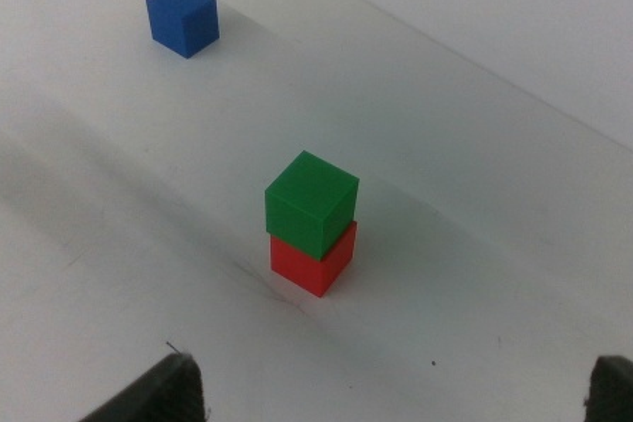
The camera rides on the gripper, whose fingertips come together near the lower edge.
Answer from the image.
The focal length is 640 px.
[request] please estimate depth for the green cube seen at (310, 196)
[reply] 45.1 centimeters.
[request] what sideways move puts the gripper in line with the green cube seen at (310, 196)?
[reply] Left: 4.3 centimeters.
